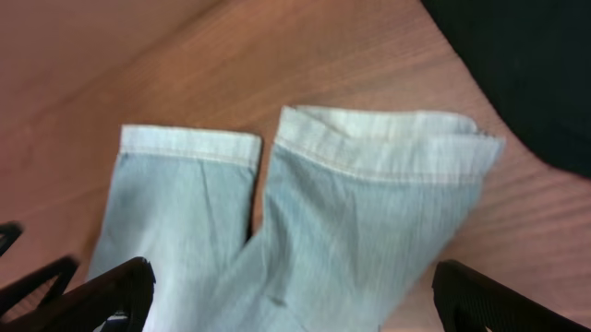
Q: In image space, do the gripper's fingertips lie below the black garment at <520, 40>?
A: Yes.
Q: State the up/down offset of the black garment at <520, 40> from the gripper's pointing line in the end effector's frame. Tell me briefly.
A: Approximately 6.4 cm up.
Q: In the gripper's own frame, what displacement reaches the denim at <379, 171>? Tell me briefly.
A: You'd move 7.4 cm right, 4.4 cm down and 16.5 cm forward.
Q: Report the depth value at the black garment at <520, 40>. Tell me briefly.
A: 22.7 cm or so.
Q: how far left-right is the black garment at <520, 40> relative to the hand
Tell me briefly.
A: Roughly 17.3 cm right.
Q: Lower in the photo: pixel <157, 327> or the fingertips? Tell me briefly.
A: Pixel <157, 327> is lower in the photo.
